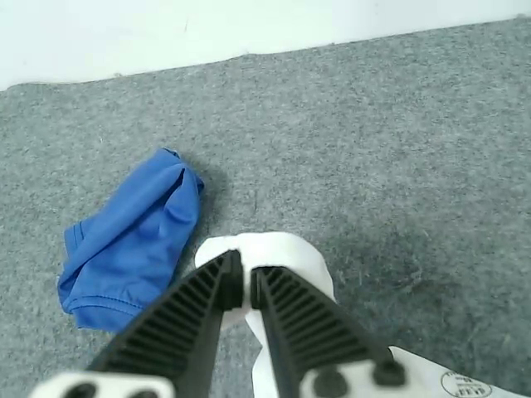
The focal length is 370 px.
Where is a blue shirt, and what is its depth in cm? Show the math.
Pixel: (129, 240)
Edges: (62, 308), (202, 180)
Apparent span = sqrt((202 - 62)**2 + (308 - 180)**2) = 190 px
True span ~ 16.5 cm
Depth = focal length * true span / apparent span = 370 * 16.5 / 190 = 32.1 cm
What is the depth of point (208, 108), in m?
0.450
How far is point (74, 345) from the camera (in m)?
0.331
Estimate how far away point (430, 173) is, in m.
0.353
